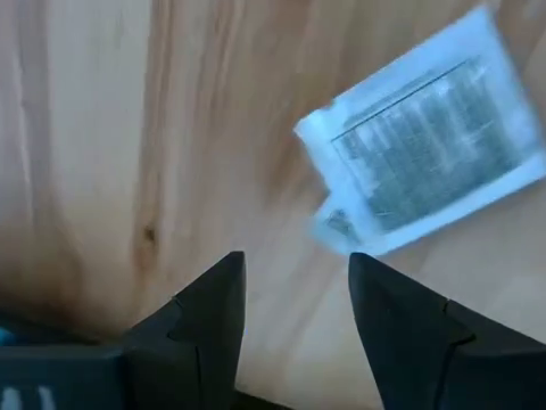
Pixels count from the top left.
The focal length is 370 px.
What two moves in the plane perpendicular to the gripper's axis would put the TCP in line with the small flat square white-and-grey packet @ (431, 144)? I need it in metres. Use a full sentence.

In gripper coordinates, pointing the fingers straight at the small flat square white-and-grey packet @ (431, 144) calls for a shift of 0.035 m to the right and 0.037 m up.

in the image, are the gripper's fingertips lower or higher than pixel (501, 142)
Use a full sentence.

The gripper's fingertips are lower in the image.

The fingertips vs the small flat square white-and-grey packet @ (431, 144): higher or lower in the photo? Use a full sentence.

The fingertips are lower in the photo.

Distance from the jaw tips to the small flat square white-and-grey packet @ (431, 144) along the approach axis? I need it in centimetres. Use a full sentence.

In the pointing direction, the distance still to close between the jaws and the small flat square white-and-grey packet @ (431, 144) is 0.6 cm.

